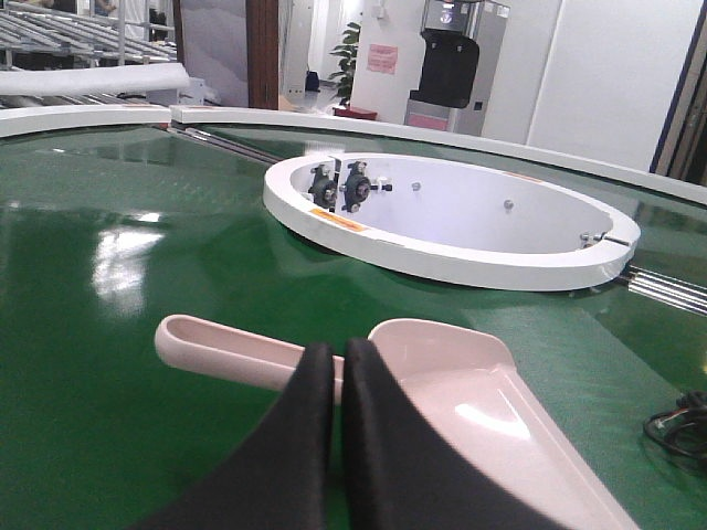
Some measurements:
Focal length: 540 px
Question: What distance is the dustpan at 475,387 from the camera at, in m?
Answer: about 0.438 m

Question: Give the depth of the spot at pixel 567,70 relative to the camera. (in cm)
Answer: about 352.9 cm

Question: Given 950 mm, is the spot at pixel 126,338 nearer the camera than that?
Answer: yes

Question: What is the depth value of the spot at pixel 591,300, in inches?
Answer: about 25.5 in

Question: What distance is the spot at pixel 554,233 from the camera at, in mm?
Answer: about 1042 mm

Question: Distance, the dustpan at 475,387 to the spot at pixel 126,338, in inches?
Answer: about 11.2 in

